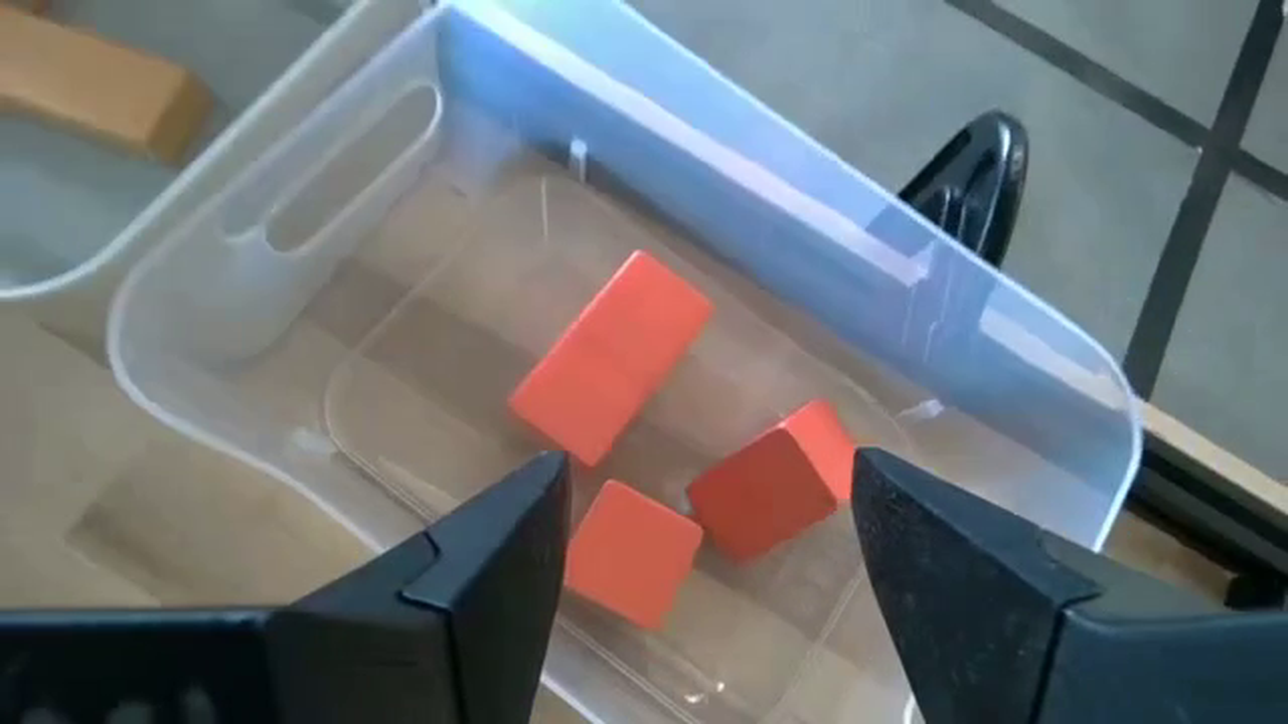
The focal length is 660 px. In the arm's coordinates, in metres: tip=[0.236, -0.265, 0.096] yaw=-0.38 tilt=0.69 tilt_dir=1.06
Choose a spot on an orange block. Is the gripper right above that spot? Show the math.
Orange block: pixel (578, 399)
Spot straight below the gripper: (667, 514)
Error right in the image: about -0.024 m
Error up in the image: about 0.030 m
Image right, in the arm's axes = (cos(yaw), sin(yaw)) = (cos(-0.38), sin(-0.38)) = (0.929, -0.371)
Image up, in the arm's axes = (-sin(yaw), cos(yaw)) = (0.371, 0.929)
Move = error right * image right + error up * image up = -0.024 * (0.929, -0.371) + 0.030 * (0.371, 0.929) = (-0.011, 0.037) m
Target = tip + move = (0.236, -0.265) + (-0.011, 0.037) = (0.225, -0.228) m
Length of the move = sqrt((-0.011)^2 + 0.037^2) = 0.039 m
Lined up (within 0.02 m)? 0.039 >= 0.02, so no
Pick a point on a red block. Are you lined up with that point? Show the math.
Red block: pixel (636, 541)
Spot straight below the gripper: (667, 514)
Error right in the image: about -0.008 m
Error up in the image: about -0.007 m
Image right, in the arm's axes = (cos(yaw), sin(yaw)) = (cos(-0.38), sin(-0.38)) = (0.929, -0.371)
Image up, in the arm's axes = (-sin(yaw), cos(yaw)) = (0.371, 0.929)
Move = error right * image right + error up * image up = -0.008 * (0.929, -0.371) + (-0.007) * (0.371, 0.929) = (-0.010, -0.004) m
Target = tip + move = (0.236, -0.265) + (-0.010, -0.004) = (0.226, -0.269) m
Length of the move = sqrt((-0.010)^2 + (-0.004)^2) = 0.011 m
Lined up (within 0.02 m)? 0.011 < 0.02, so yes
